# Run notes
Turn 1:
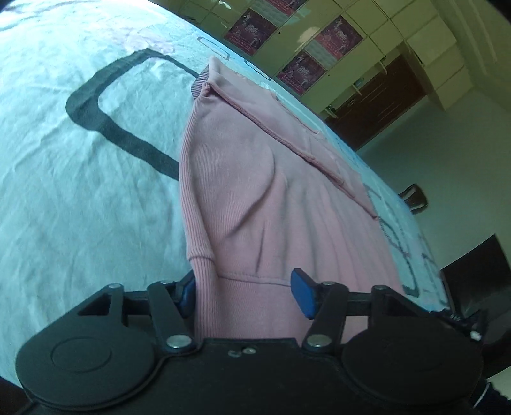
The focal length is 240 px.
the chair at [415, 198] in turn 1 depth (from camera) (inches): 98.3
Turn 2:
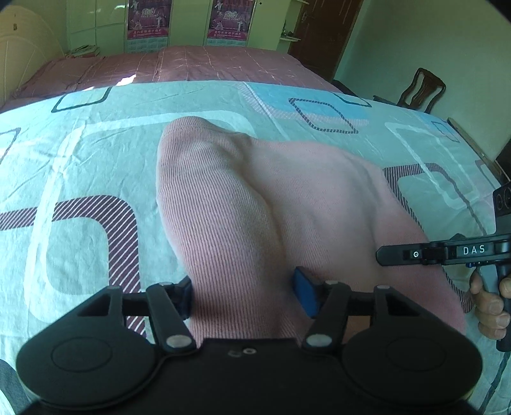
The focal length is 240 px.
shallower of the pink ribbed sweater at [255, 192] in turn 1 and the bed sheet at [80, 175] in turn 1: bed sheet
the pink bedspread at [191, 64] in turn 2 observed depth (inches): 41.6
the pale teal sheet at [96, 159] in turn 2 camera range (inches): 8.8
